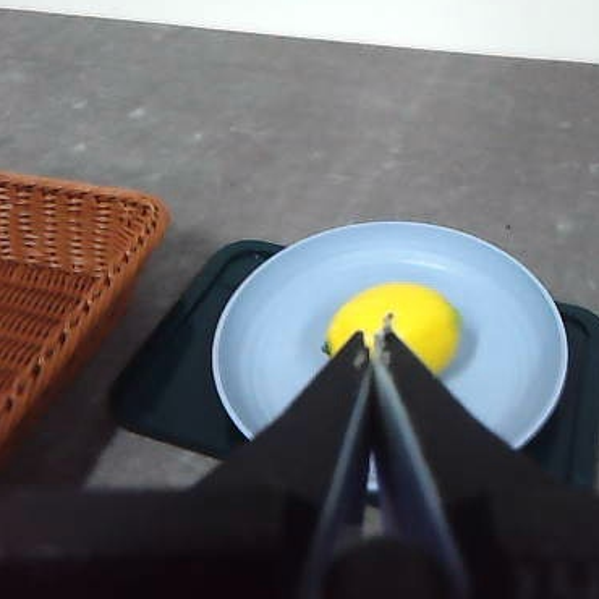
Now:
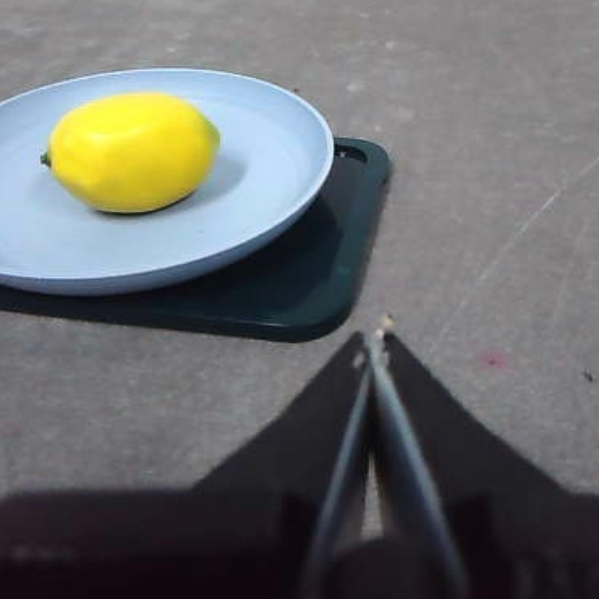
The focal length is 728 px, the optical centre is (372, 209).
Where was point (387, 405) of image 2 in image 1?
on the gripper
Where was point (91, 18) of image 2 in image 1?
[313, 121]
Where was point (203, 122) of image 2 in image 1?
[452, 313]
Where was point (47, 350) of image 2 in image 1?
hidden
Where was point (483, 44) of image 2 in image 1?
out of view
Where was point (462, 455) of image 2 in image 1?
on the gripper
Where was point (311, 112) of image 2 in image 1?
[538, 286]
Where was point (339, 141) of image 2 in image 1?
[558, 305]
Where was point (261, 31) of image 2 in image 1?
[468, 144]
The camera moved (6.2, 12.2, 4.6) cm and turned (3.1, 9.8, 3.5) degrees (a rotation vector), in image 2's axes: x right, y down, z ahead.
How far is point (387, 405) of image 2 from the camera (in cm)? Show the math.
In image 1: it moves with the camera, so can't triangulate
Depth by eye ≈ 10.5 cm
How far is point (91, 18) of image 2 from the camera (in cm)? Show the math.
In image 1: (313, 121)
Lens distortion: small
Corrected for the turn = (313, 121) rotated by (-3.1, -9.8, -3.5) degrees = (181, 167)
Disparity in y = 167 - 18 = 149 px
Pixels from centre = 167 - 209 = -42 px
Depth = (focal length × move down - pixels from centre × move ahead) / disparity = (728 × 12.2 - (-42) × 4.6) / 149 = (8881.6 - (-193.2)) / 149 = 9074.8 / 149 = 60.9 cm
